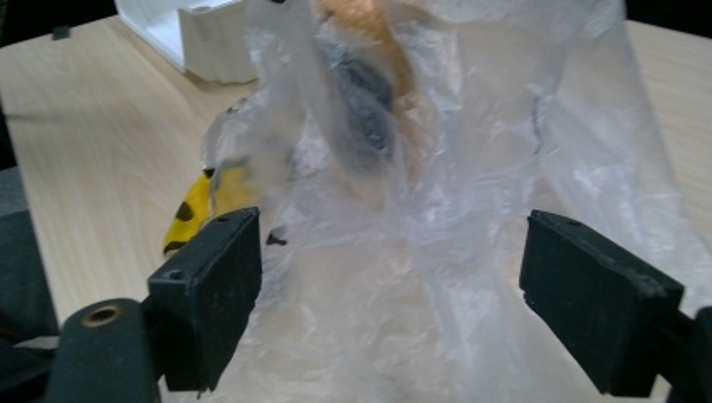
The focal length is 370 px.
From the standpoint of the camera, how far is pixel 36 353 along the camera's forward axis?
1.071 ft

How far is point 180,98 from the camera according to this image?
1.227 feet

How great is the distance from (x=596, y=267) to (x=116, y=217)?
11.57 inches

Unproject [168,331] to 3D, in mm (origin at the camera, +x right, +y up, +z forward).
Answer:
(-33, -23, 64)

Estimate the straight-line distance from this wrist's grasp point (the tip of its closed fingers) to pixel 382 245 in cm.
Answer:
11.1

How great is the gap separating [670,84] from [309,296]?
369mm

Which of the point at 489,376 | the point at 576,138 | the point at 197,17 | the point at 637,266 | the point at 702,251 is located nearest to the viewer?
the point at 637,266

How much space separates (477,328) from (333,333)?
0.242 ft

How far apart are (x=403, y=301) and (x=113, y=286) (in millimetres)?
178

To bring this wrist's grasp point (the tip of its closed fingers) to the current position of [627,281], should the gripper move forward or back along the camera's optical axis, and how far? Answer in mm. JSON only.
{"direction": "back", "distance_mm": 48}

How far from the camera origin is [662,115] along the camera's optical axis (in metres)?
0.300

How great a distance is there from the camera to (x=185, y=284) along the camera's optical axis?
0.062 metres

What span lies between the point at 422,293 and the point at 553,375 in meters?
0.071

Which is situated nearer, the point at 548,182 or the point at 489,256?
the point at 489,256

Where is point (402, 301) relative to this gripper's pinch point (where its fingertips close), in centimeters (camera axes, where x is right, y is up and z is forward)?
(1.7, -4.8, 8.7)

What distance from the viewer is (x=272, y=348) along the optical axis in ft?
0.615

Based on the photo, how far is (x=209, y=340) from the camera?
0.068m

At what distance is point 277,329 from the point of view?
19.4 centimetres

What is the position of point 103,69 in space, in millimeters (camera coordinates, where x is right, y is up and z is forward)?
(-303, 159, 436)

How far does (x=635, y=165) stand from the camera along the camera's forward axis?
0.260 meters

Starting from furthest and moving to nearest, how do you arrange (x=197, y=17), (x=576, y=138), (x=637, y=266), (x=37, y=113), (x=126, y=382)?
(x=37, y=113), (x=197, y=17), (x=576, y=138), (x=637, y=266), (x=126, y=382)

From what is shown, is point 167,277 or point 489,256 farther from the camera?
point 489,256

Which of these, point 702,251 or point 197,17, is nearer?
point 702,251

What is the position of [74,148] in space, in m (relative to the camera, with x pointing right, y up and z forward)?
(-0.254, 0.048, 0.328)

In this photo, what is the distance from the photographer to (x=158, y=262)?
0.232 m

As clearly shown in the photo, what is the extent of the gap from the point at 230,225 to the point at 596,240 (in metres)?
0.082

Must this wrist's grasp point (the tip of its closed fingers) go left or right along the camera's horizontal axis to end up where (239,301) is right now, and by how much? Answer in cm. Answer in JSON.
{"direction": "left", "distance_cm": 3.5}
